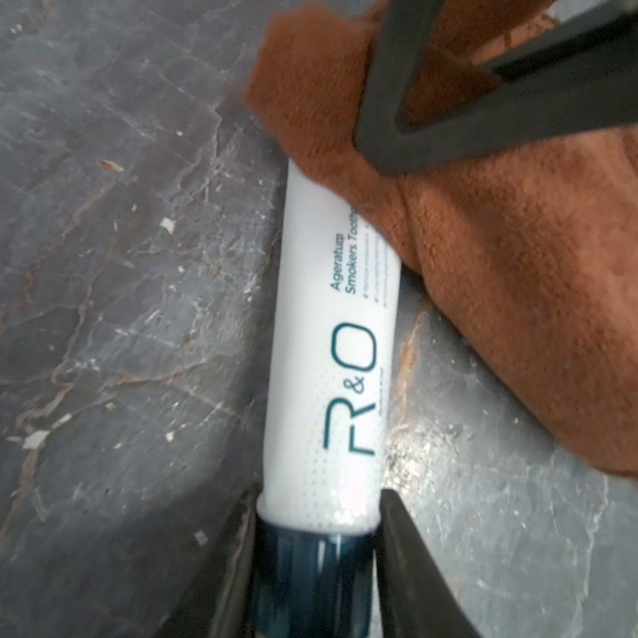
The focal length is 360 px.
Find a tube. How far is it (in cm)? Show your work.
Pixel: (341, 266)
Edges: (268, 401), (386, 412)
Size in pixels = √((386 - 268)² + (412 - 401)²) = 119 px
Actual size ≈ 3.0 cm
Distance from the camera = focal length × actual size / size in pixels = 360 × 3.0 / 119 = 9.1 cm
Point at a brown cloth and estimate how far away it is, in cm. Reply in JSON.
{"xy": [557, 252], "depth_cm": 9.6}
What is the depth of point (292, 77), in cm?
10.2
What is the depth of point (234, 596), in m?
0.068
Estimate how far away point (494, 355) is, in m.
0.117
